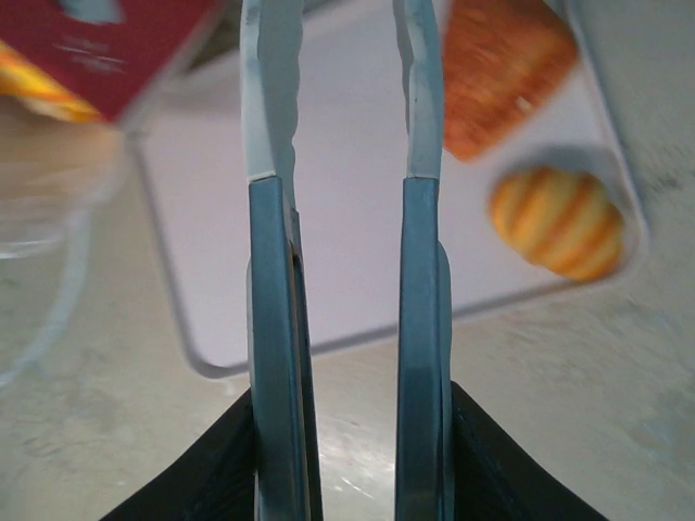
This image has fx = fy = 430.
**Do you need to move left to be aligned with the yellow-orange pastry near [554, 214]?
A: No B: Yes**
A

**The yellow-orange pastry near [554, 214] is how far from the camera?
A: 27.0 cm B: 43.6 cm**
A

**Is the tray near [351, 141] positioned less than 50 cm from the arm's fingertips?
A: No B: Yes**
B

